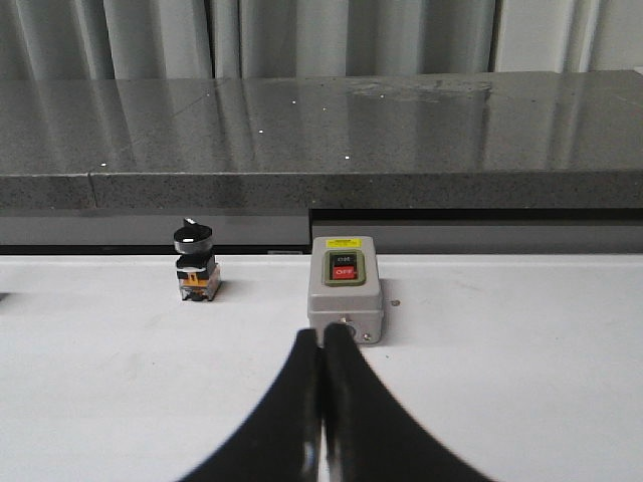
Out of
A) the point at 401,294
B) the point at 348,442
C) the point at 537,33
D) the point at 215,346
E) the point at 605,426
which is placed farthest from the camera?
the point at 537,33

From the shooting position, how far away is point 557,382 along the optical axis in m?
0.361

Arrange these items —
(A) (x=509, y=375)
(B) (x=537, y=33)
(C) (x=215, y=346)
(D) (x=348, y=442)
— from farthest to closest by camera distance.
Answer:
(B) (x=537, y=33)
(C) (x=215, y=346)
(A) (x=509, y=375)
(D) (x=348, y=442)

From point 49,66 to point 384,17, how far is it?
29.84 inches

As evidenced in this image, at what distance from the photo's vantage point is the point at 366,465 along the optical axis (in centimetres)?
6.3

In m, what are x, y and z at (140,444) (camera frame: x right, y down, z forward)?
(-0.115, 0.139, 0.322)

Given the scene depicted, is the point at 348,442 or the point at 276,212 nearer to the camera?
the point at 348,442

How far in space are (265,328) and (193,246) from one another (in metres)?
0.097

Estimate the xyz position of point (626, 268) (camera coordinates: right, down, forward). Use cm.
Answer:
(30.9, 3.9, 50.2)

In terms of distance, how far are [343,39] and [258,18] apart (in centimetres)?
18.3

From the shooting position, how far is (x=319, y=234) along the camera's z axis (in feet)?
1.778

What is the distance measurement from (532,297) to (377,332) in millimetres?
164

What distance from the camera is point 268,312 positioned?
44.9cm

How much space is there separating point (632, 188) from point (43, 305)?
57.0cm

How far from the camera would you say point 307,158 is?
1.792 ft

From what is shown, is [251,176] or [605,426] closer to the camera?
[605,426]

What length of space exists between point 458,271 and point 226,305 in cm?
23.4

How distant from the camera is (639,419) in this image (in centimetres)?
32.8

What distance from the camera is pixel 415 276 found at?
49.6 centimetres

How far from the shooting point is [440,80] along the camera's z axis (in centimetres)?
97.0

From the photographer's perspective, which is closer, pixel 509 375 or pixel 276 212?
pixel 509 375

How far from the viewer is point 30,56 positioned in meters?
1.107

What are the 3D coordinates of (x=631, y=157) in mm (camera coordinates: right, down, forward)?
(321, -74, 511)
